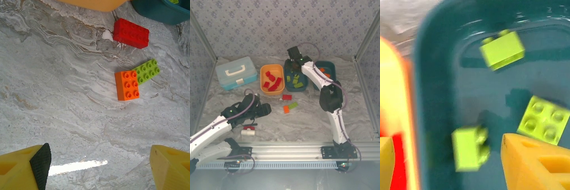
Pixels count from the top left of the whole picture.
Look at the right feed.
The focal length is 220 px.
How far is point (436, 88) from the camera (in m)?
0.198
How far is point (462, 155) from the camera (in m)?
0.182
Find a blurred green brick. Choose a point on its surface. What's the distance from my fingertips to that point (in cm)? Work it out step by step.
Where the fingertips would meet: at (447, 145), depth ≈ 9.3 cm
Blurred green brick: at (471, 148), depth ≈ 18.1 cm
Ahead = object depth - fingertip depth = 18.1 - 9.3 = 8.8 cm
Right of the fingertips ≈ 2.1 cm
Down from the fingertips ≈ 3.6 cm
Distance = sqrt(ahead^2 + right^2 + down^2) = sqrt(8.8^2 + 2.1^2 + 3.6^2) = 9.7 cm
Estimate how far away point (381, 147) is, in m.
0.079
